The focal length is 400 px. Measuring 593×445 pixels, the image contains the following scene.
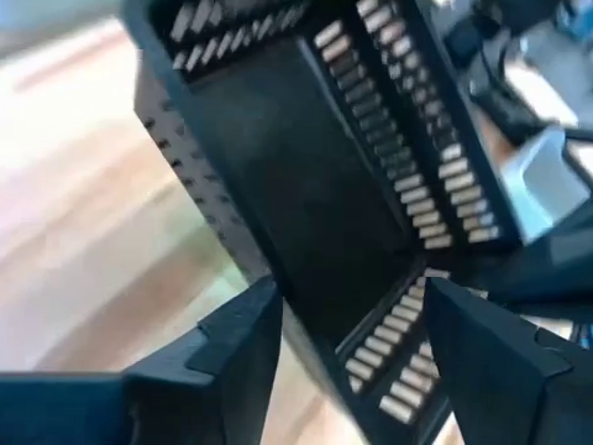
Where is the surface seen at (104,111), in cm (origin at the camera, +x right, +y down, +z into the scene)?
(-17.0, -9.8, 36.7)

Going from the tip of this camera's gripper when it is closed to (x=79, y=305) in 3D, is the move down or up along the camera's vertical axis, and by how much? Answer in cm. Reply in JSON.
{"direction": "down", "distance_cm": 4.3}

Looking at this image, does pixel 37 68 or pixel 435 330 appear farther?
pixel 37 68

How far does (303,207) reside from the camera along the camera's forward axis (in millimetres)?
195

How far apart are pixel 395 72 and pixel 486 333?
0.141 m

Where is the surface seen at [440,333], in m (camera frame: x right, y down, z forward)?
(0.034, 0.026, 0.092)

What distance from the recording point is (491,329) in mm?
71

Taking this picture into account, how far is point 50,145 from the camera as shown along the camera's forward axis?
342mm

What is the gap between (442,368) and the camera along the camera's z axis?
0.299 ft

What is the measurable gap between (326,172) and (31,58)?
312mm

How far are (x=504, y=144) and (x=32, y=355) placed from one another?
0.601m

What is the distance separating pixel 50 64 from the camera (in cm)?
36.4

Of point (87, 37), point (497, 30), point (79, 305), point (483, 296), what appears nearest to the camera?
point (483, 296)

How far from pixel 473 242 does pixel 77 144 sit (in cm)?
32.4

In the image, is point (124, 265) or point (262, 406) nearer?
point (262, 406)

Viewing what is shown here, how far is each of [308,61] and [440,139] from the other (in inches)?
3.03

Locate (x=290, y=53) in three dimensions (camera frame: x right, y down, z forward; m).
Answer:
(-0.002, -0.083, 0.198)

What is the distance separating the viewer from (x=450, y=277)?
7.66 inches

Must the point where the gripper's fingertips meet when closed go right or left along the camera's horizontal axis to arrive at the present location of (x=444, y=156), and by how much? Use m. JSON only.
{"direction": "right", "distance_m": 0.052}

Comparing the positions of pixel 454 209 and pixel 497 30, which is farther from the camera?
pixel 497 30

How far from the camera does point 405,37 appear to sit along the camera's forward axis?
17.0 centimetres

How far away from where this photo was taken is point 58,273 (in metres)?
0.313

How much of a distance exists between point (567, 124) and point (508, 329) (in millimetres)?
567

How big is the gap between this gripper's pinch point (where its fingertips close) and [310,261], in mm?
85

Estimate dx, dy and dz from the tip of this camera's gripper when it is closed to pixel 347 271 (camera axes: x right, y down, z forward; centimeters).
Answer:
(0.8, 0.4, 9.2)

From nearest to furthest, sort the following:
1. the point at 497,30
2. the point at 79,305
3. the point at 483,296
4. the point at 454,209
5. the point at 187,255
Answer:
the point at 483,296 → the point at 454,209 → the point at 79,305 → the point at 187,255 → the point at 497,30

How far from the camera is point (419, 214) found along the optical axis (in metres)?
0.208
